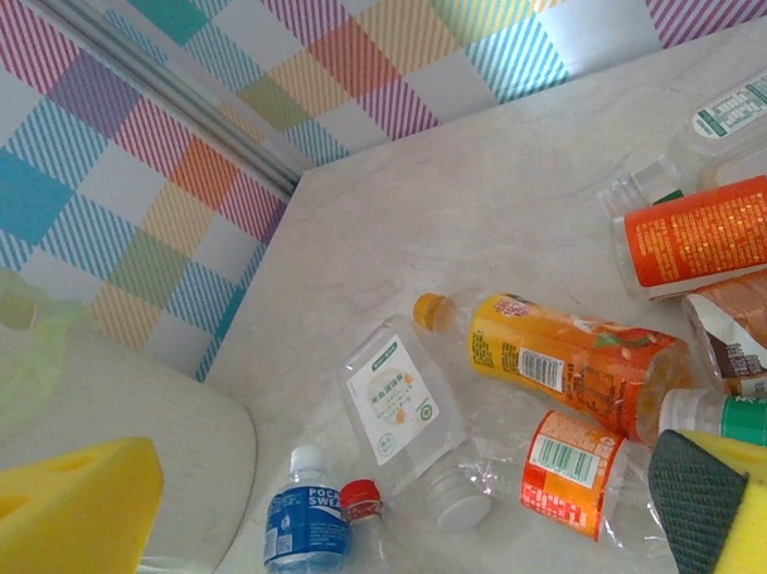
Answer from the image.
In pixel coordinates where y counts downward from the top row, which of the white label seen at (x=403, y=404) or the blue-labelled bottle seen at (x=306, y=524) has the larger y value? The blue-labelled bottle.
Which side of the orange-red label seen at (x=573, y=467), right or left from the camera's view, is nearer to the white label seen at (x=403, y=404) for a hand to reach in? Left.
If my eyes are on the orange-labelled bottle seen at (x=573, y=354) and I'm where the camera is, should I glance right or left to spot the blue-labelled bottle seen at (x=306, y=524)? Left.
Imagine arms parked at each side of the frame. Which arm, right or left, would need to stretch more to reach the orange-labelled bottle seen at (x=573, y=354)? Left.
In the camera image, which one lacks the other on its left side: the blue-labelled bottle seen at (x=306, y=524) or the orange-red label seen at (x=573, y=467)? The blue-labelled bottle.
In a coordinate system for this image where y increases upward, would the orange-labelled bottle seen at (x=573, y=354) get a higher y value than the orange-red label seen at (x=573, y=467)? Yes.
